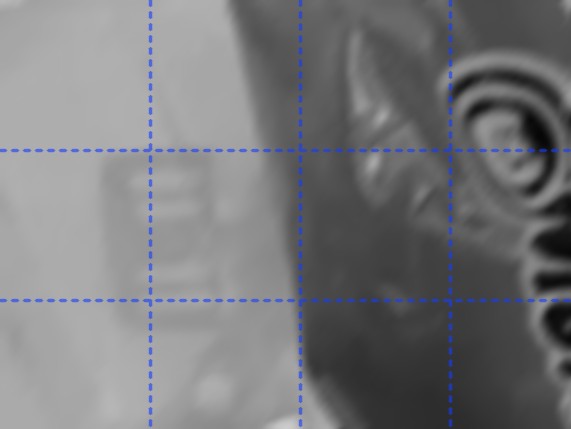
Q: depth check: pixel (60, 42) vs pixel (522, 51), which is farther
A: Pixel (60, 42)
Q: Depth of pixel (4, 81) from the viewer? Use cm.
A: Roughly 17.3 cm
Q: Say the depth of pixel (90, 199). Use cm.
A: Roughly 17.5 cm
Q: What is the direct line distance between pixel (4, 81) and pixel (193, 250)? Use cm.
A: Roughly 4.1 cm
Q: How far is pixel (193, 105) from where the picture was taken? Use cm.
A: Roughly 17.1 cm
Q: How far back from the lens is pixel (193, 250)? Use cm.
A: Roughly 17.5 cm
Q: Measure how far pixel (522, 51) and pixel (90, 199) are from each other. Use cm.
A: Roughly 13.0 cm
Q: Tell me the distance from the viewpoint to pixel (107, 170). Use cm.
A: Roughly 17.4 cm
